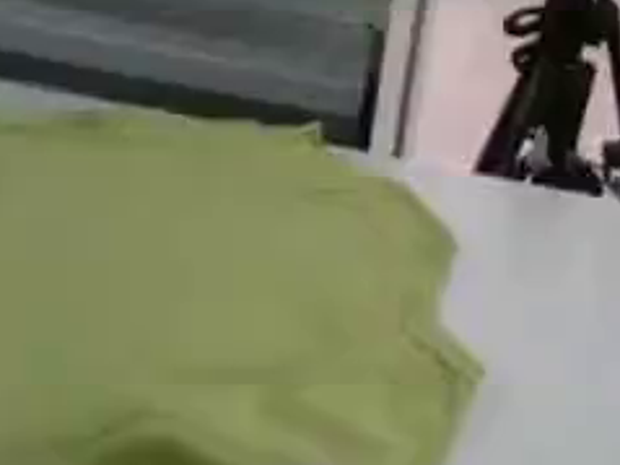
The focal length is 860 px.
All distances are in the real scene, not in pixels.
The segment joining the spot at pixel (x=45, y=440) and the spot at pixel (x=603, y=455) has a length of 21 centimetres.
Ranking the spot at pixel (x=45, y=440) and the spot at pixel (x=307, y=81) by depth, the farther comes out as the spot at pixel (x=307, y=81).
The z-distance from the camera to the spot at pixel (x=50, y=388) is 34 centimetres.
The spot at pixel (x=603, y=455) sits 33 centimetres from the camera.
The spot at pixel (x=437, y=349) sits 39 centimetres from the camera.
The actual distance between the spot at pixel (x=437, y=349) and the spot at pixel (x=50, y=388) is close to 16 centimetres.
